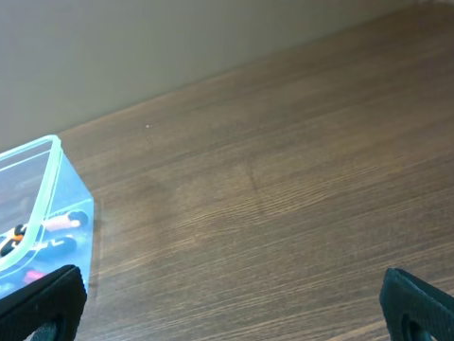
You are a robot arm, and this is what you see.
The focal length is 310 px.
fingers to the container @ (14, 202) forward along the tool axis: 24.8 cm
sideways move to the container @ (14, 202): left: 27.0 cm
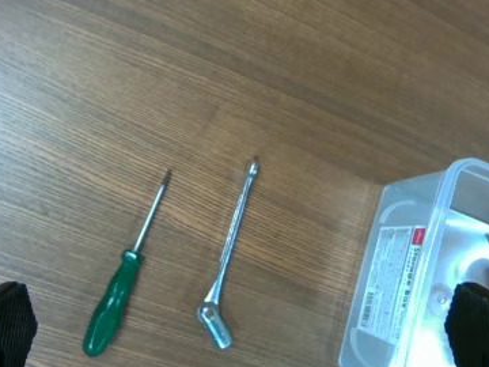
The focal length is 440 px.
fingers to the screwdriver @ (105, 321) forward along the tool axis: 14.9 cm
sideways move to the screwdriver @ (105, 321): left: 9.5 cm
